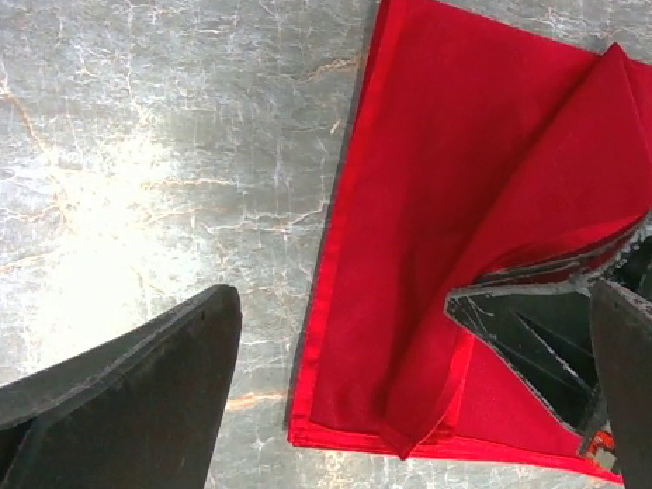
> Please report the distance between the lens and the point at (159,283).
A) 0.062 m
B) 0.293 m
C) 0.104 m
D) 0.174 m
B
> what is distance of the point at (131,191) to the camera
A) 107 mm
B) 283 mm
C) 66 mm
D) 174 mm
B
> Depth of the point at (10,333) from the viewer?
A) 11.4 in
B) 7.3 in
A
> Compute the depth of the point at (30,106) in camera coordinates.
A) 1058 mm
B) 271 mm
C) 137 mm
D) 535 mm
B
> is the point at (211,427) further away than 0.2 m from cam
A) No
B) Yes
A
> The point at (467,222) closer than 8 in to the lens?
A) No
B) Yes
A
